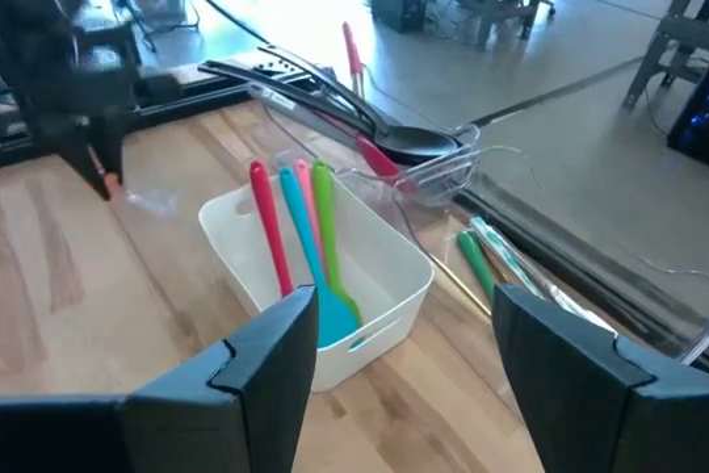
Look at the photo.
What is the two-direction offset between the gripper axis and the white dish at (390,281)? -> 0.3 cm right and 13.7 cm down.
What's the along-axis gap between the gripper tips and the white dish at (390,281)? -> Roughly 28.0 cm.
